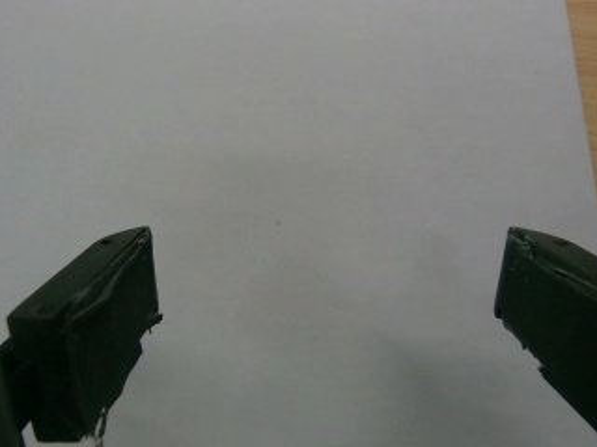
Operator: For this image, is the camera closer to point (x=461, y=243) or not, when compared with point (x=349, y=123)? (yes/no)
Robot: yes
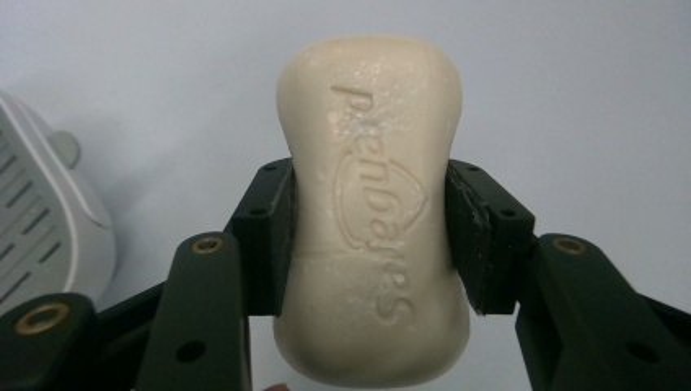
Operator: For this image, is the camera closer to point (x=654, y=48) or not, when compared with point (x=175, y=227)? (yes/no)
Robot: no
